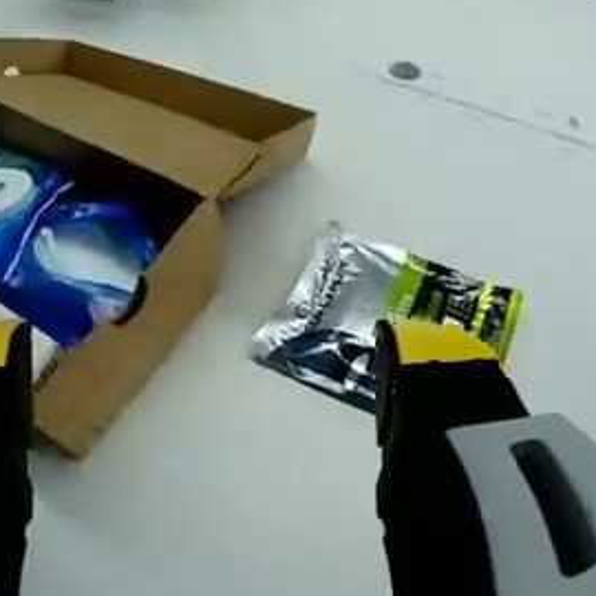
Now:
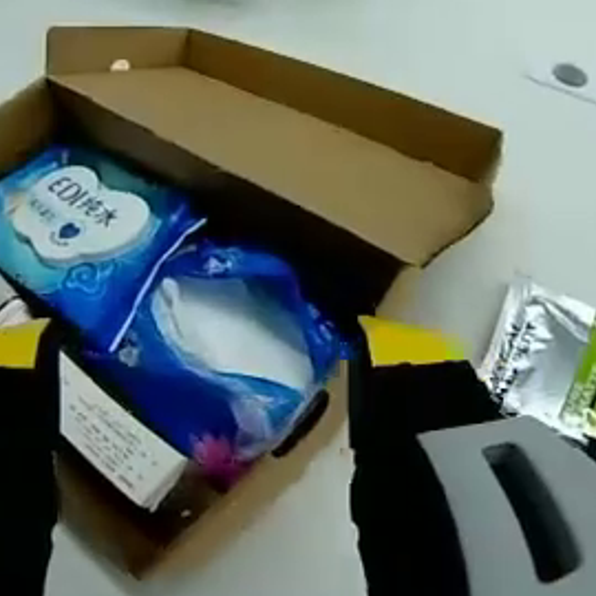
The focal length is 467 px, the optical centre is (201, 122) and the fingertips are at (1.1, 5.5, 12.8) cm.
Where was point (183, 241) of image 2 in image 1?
[56, 199]
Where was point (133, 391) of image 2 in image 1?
[17, 303]
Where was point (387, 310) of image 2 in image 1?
[190, 231]
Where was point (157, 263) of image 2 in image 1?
[36, 215]
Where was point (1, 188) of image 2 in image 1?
out of view
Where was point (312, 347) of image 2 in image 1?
[143, 260]
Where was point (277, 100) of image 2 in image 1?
[135, 96]
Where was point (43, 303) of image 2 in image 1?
out of view
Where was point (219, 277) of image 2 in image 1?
[81, 220]
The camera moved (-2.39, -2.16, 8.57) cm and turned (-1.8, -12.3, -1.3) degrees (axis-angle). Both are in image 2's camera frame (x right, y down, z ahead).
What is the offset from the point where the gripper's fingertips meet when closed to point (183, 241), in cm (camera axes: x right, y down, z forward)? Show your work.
Same point in image 1: (56, 199)
Lens distortion: small
Corrected for the turn = (56, 199) rotated by (1.8, 12.3, 1.3) degrees = (160, 179)
Disparity in y = 179 − 241 = -62 px
Pixels from centre = 179 − 122 = 57 px
Depth = (focal length × move down − pixels from centre × move ahead) / disparity = (467 × (-2.16) − 57 × 8.57) / (-62) = (-1008.72 − 488.49) / (-62) = -1497.21 / (-62) = 24.1 cm
Right of the camera = (x − centre x) × depth / focal length = (183 − 201) × 24.1 / 467 = -0.9 cm
Down from the camera = (y − centre y) × depth / focal length = (241 − 122) × 24.1 / 467 = 6.1 cm
From the fingertips = (right, down, depth) − fingertips = (-0.9, 6.1, 24.1) − (1.1, 5.5, 12.8) = (-2.0, 0.6, 11.3) cm
Between the fingers? no
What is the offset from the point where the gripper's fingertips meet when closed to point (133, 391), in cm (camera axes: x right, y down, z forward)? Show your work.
Same point in image 1: (17, 303)
Lens distortion: too large to triangulate
Estimated depth ≈ 18.7 cm
Right of the camera ≈ -3.1 cm
Down from the camera ≈ 12.4 cm
From the fingertips = (right, down, depth) − fingertips = (-3.1, 12.4, 18.7) − (1.1, 5.5, 12.8) = (-4.2, 6.9, 5.9) cm
Between the fingers? no
